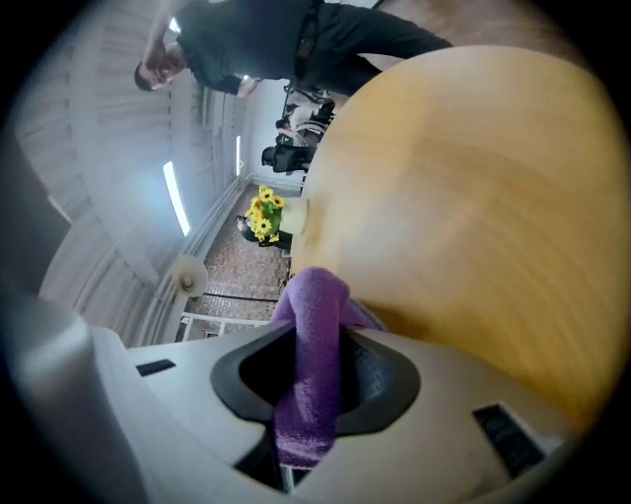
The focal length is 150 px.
deeper object, the purple fuzzy cloth at column 316, row 353 vs the spot at column 381, row 252 ... The spot at column 381, row 252.
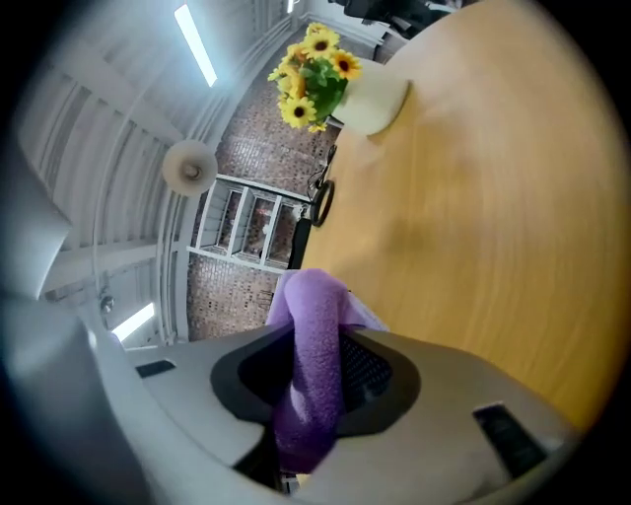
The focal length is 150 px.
deeper object, the spot at column 304, row 284 vs the purple cloth at column 316, row 365 ... The spot at column 304, row 284.
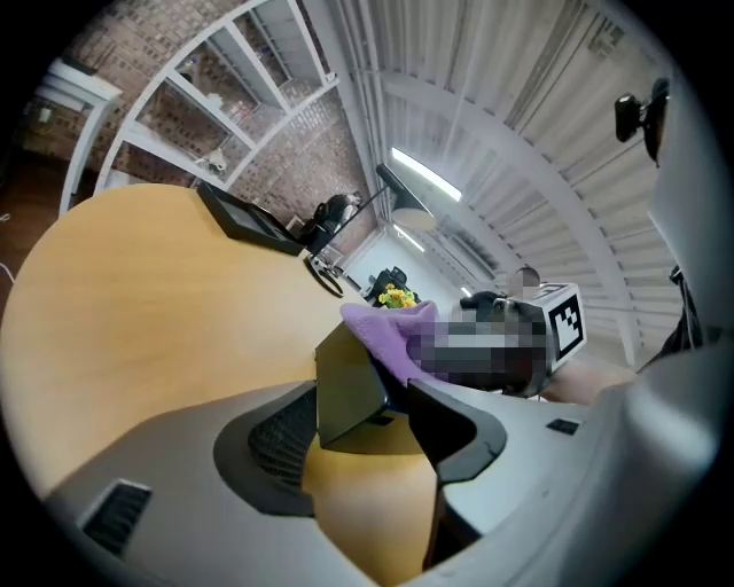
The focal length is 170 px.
deeper object, the spot at column 499, row 209 vs the tray at column 344, row 386 ... The spot at column 499, row 209.
